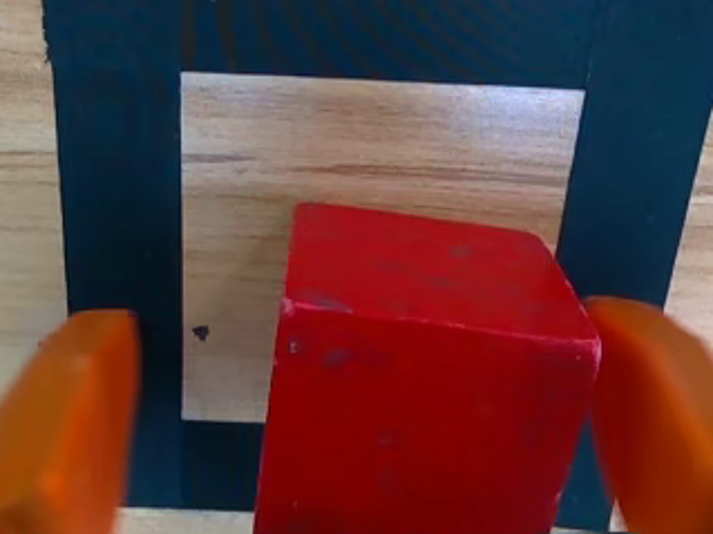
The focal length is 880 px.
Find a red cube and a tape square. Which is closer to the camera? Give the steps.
Red cube: pixel (428, 372), depth ≈ 10.6 cm
Tape square: pixel (385, 10), depth ≈ 13.1 cm
Depths: 10.6 < 13.1
Closer to the camera: red cube
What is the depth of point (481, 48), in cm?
13.3
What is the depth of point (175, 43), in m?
0.134
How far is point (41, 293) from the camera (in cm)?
15.1
